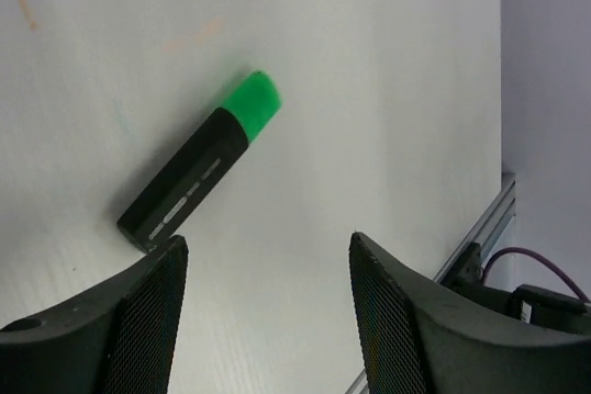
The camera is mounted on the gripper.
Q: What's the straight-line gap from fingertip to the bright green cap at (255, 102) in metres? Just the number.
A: 0.091
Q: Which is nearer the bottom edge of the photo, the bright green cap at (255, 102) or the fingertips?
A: the fingertips
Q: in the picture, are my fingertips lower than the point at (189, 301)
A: no
